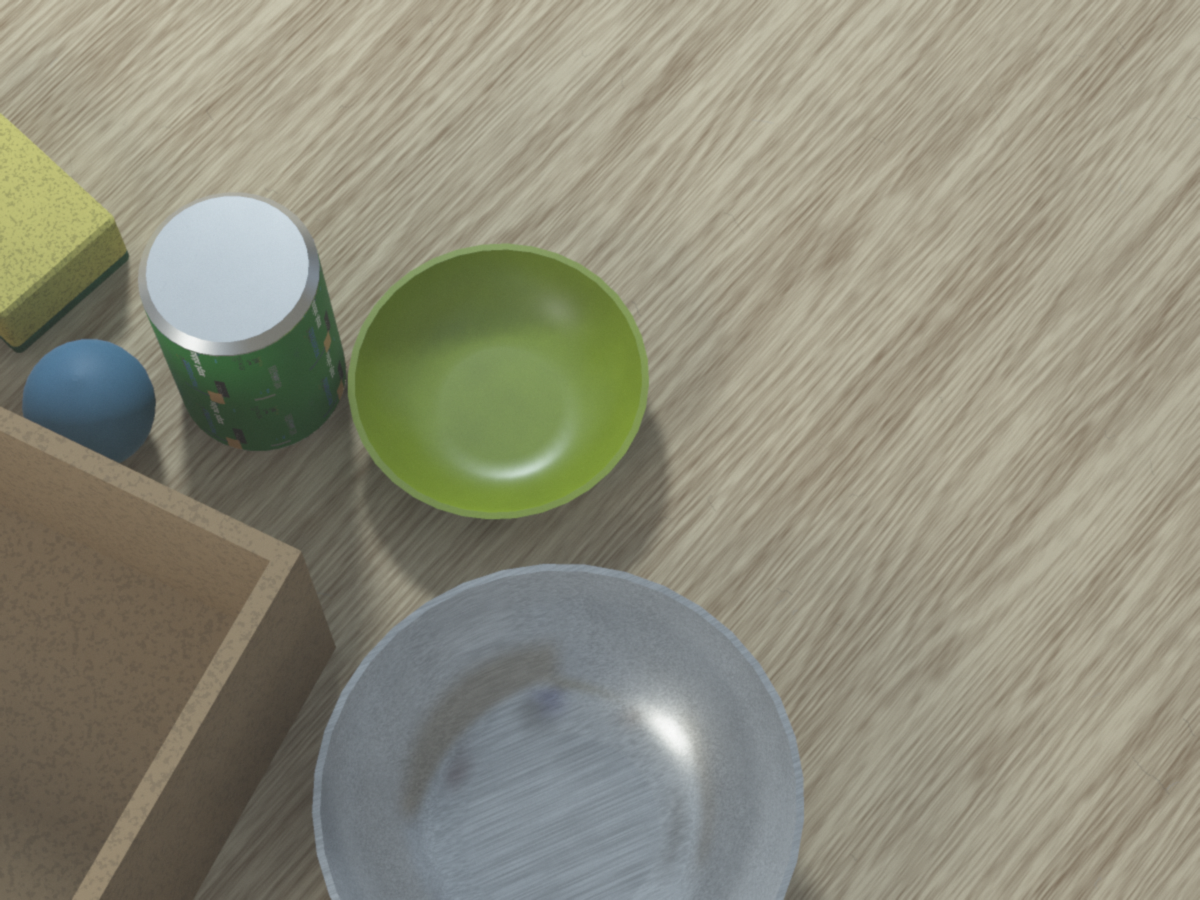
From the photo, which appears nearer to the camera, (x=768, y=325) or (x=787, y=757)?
(x=787, y=757)

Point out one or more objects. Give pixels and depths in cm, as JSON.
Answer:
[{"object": "bowl", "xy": [498, 381], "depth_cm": 111.8}, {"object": "ball", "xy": [92, 397], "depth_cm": 106.2}]

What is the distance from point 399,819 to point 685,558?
0.553ft

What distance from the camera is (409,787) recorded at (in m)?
1.037

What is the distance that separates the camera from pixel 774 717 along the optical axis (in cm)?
100.5

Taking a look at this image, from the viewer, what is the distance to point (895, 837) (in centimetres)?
104.1

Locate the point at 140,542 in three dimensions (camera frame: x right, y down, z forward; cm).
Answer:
(-18.9, 3.8, 103.8)

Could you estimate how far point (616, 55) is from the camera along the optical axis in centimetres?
118.5

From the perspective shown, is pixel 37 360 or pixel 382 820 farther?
pixel 37 360

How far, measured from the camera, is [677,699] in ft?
3.426

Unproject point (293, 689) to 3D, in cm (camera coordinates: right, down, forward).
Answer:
(-12.7, 9.9, 104.1)

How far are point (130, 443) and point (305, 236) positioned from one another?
4.98 inches

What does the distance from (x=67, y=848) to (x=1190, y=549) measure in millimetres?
492

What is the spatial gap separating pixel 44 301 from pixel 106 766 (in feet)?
0.690

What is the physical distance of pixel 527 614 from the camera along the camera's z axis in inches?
41.00

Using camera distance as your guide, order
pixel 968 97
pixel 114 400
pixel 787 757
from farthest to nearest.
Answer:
pixel 968 97 → pixel 114 400 → pixel 787 757

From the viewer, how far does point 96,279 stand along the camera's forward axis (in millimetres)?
1138

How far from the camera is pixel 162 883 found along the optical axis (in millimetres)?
983
